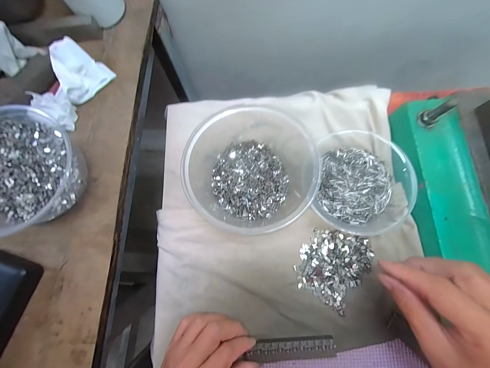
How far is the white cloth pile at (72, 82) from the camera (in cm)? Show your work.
Edges: (80, 46), (33, 107)
Real size ≈ 10.0 cm
Apparent size = √((80 − 33)² + (107 − 46)²) = 77 px
Focal length ≈ 210 px
Distance from the camera = focal length × real size ÷ apparent size = 210 × 10.0 ÷ 77 = 27.3 cm
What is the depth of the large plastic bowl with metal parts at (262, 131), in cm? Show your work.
Edges: (180, 169), (319, 169)
Real size ≈ 17.1 cm
Apparent size = 319 − 180 = 139 px
Distance from the camera = focal length × real size ÷ apparent size = 210 × 17.1 ÷ 139 = 25.8 cm
